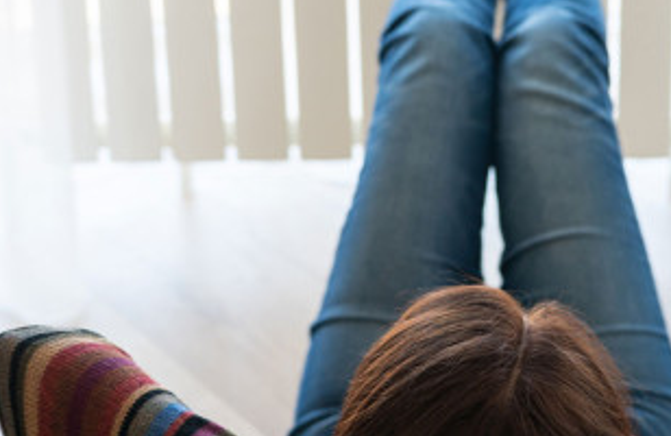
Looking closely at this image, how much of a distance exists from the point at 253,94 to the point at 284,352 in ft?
1.34

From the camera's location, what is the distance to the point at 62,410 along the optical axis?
0.65 meters

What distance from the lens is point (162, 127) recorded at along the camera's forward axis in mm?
1879

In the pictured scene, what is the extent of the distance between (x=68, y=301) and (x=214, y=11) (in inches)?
17.8

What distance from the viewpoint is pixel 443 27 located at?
3.66ft

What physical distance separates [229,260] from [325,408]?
97cm

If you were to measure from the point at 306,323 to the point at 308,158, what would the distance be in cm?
29

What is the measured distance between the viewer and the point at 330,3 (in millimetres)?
1746

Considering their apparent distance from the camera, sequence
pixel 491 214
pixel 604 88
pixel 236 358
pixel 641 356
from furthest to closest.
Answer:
pixel 491 214 → pixel 236 358 → pixel 604 88 → pixel 641 356

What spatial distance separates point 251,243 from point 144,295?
21 centimetres

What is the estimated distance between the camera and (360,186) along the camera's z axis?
3.37 ft

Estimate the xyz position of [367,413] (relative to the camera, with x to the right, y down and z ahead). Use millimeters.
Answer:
(16, 97, 618)

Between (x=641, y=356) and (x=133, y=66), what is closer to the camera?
(x=641, y=356)

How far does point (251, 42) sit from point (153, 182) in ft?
1.66

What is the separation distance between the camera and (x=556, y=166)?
3.35ft

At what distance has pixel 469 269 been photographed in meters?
1.03

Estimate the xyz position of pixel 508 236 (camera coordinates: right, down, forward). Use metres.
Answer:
(0.15, 0.02, 1.04)

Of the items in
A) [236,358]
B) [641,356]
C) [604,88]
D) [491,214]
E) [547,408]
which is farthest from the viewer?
[491,214]

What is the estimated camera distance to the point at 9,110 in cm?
160

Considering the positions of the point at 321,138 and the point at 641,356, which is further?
the point at 321,138

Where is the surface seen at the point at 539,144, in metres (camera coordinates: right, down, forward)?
(0.18, -0.06, 1.04)

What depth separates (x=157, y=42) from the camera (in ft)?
6.29
